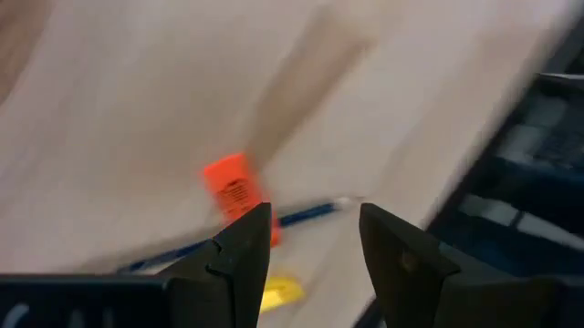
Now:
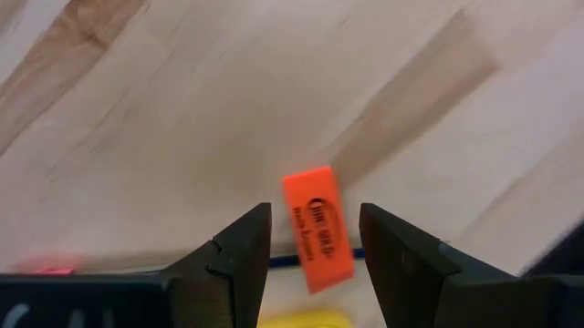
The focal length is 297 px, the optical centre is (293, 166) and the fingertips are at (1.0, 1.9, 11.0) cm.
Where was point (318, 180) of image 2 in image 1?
[234, 165]
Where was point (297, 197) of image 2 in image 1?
[218, 182]
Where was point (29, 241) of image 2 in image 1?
out of view
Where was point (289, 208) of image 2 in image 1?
[211, 193]
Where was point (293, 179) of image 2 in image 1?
[212, 168]
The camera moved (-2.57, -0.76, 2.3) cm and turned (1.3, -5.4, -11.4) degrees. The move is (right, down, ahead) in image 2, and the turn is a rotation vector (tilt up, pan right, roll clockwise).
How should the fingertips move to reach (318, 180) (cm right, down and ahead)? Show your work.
In image 1: (234, 165)
Lens distortion: small
Corrected for the turn = (234, 165) rotated by (-1.3, 5.4, 11.4) degrees = (263, 163)
Disparity in x = 263 - 318 = -55 px
Pixels from centre = 263 - 293 = -30 px
Depth = (focal length * move right - pixels from centre * move ahead) / disparity = (297 * (-2.57) - (-30) * 2.3) / (-55) = (-763.29 - (-69)) / (-55) = -694.29 / (-55) = 12.6 cm
Right of the camera = (x - centre x) * depth / focal length = (318 - 293) * 12.6 / 297 = 1.1 cm
Down from the camera = (y - centre y) * depth / focal length = (180 - 166) * 12.6 / 297 = 0.6 cm
From the fingertips = (right, down, depth) - fingertips = (1.1, 0.6, 12.6) - (1.0, 1.9, 11.0) = (0.1, -1.3, 1.6) cm
Between the fingers? no
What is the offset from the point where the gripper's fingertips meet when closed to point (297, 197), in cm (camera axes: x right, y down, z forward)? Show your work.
In image 1: (218, 182)
Lens distortion: small
Corrected for the turn = (218, 182) rotated by (-1.3, 5.4, 11.4) degrees = (245, 176)
Disparity in x = 245 - 297 = -52 px
Pixels from centre = 245 - 293 = -48 px
Depth = (focal length * move right - pixels from centre * move ahead) / disparity = (297 * (-2.57) - (-48) * 2.3) / (-52) = (-763.29 - (-110.4)) / (-52) = -652.89 / (-52) = 12.6 cm
Right of the camera = (x - centre x) * depth / focal length = (297 - 293) * 12.6 / 297 = 0.2 cm
Down from the camera = (y - centre y) * depth / focal length = (197 - 166) * 12.6 / 297 = 1.3 cm
From the fingertips = (right, down, depth) - fingertips = (0.2, 1.3, 12.6) - (1.0, 1.9, 11.0) = (-0.8, -0.6, 1.6) cm
Between the fingers? no
